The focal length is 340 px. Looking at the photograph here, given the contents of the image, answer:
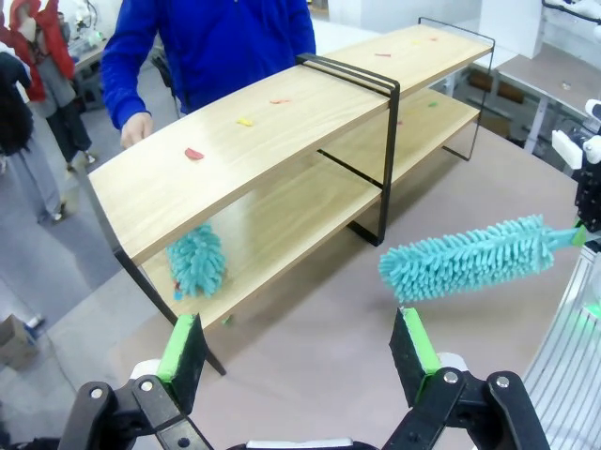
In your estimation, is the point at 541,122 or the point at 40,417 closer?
the point at 40,417

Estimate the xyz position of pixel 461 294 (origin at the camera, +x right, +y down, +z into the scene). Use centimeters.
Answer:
(31.6, 12.7, 60.9)

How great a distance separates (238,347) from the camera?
1.935 ft

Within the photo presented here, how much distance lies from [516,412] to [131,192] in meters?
0.411

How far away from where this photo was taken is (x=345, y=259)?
2.276 feet

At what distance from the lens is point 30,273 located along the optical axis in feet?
5.699

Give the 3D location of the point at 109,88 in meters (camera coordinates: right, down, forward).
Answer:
(-0.448, -0.332, 0.665)

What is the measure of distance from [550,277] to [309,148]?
60.9cm

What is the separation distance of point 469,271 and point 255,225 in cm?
34.8

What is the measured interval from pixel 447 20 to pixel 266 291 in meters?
2.561

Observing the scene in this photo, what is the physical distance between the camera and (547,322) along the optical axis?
53.8 centimetres

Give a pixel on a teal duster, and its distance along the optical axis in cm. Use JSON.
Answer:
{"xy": [195, 262], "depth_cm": 45.3}

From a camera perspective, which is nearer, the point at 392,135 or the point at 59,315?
the point at 392,135

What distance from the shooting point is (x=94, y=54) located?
242.2cm

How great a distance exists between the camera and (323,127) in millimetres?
414

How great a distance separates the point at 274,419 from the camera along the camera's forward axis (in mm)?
500

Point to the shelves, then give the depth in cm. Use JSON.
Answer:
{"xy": [283, 123], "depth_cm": 43.1}

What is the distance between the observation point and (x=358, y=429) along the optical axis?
1.558ft

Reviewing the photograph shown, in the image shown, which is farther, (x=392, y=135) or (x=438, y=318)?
(x=438, y=318)
